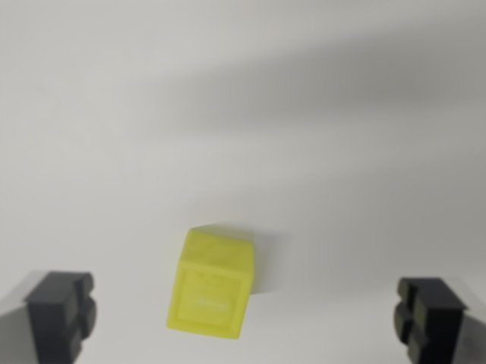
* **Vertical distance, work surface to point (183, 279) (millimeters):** 56
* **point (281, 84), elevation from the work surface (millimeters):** 0
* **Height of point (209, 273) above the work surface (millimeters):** 52
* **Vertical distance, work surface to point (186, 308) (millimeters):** 56
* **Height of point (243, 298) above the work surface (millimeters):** 48
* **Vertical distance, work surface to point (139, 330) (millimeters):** 0
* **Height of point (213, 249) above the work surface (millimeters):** 26
